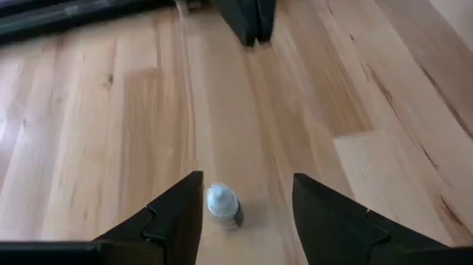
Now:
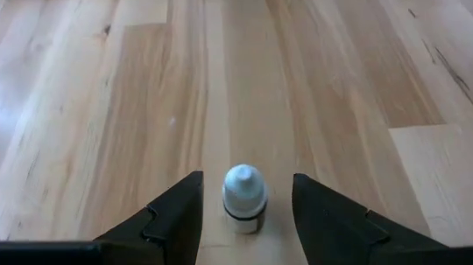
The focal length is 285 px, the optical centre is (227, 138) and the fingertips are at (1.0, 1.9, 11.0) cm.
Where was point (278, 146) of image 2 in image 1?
[251, 160]
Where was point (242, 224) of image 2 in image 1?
[225, 223]
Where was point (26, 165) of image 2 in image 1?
[68, 196]
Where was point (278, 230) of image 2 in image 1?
[256, 226]
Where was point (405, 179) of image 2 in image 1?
[344, 177]
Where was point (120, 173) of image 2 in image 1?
[137, 196]
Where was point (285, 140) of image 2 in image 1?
[255, 155]
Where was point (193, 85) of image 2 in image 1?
[183, 120]
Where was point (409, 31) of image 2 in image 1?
[349, 54]
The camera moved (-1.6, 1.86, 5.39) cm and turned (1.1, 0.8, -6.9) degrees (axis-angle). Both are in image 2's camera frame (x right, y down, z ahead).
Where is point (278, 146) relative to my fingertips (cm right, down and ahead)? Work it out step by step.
Same point in image 1: (251, 160)
Lens distortion: small
Corrected for the turn = (251, 160) rotated by (-1.1, -0.8, 6.9) degrees = (244, 168)
Shift in x = 244 - 278 = -34 px
Pixels from centre = 244 - 227 = 17 px
Depth = (focal length * move right - pixels from centre * move ahead) / shift = (285 * (-1.6) - 17 * 5.39) / (-34) = (-456 - 91.63) / (-34) = -547.63 / (-34) = 16.1 cm
Right of the camera = (x - centre x) * depth / focal length = (278 - 227) * 16.1 / 285 = 2.9 cm
Down from the camera = (y - centre y) * depth / focal length = (146 - 138) * 16.1 / 285 = 0.5 cm
From the fingertips = (right, down, depth) - fingertips = (2.9, 0.5, 16.1) - (1.0, 1.9, 11.0) = (1.9, -1.4, 5.1) cm
Between the fingers? no
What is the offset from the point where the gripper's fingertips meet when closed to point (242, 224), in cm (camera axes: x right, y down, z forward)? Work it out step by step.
Same point in image 1: (225, 223)
Lens distortion: small
Corrected for the turn = (225, 223) rotated by (-1.1, -0.8, 6.9) degrees = (210, 228)
Shift in x = 210 - 242 = -32 px
Pixels from centre = 210 - 227 = -17 px
Depth = (focal length * move right - pixels from centre * move ahead) / shift = (285 * (-1.6) - (-17) * 5.39) / (-32) = (-456 - (-91.63)) / (-32) = -364.37 / (-32) = 11.4 cm
Right of the camera = (x - centre x) * depth / focal length = (242 - 227) * 11.4 / 285 = 0.6 cm
Down from the camera = (y - centre y) * depth / focal length = (224 - 138) * 11.4 / 285 = 3.4 cm
From the fingertips = (right, down, depth) - fingertips = (0.6, 3.4, 11.4) - (1.0, 1.9, 11.0) = (-0.4, 1.5, 0.4) cm
Between the fingers? maybe
